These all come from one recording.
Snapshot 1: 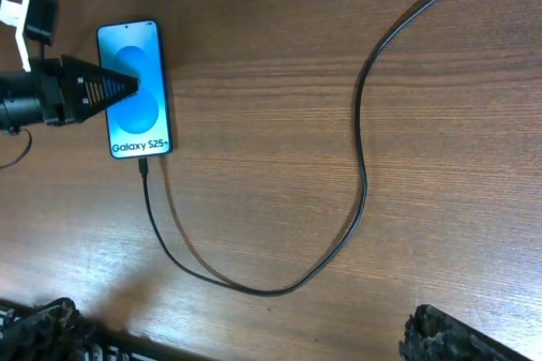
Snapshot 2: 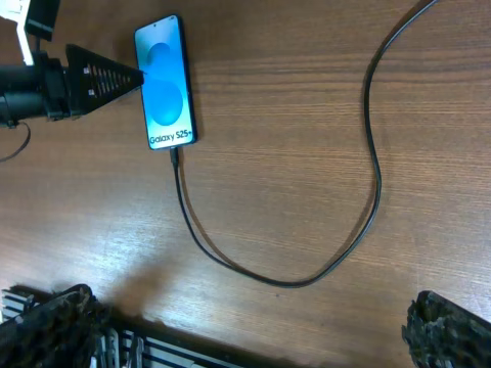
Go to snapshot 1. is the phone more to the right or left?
Left.
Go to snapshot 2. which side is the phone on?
Left.
